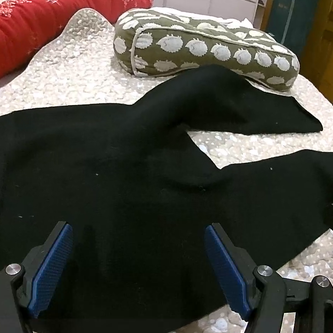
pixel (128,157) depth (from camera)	18.5 centimeters
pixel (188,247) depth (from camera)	15.9 centimeters
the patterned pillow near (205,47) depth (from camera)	35.5 centimeters
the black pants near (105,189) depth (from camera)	16.8 centimeters
